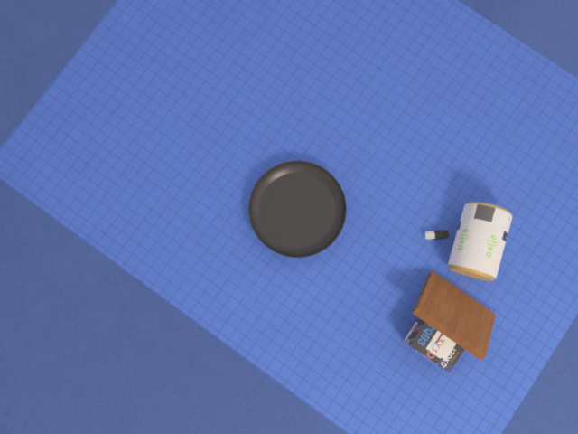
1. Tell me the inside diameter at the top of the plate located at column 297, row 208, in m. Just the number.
0.16
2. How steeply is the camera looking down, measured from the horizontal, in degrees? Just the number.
83
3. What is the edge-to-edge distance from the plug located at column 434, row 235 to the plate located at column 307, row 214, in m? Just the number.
0.13
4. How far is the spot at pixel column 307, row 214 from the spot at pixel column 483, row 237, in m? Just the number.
0.28
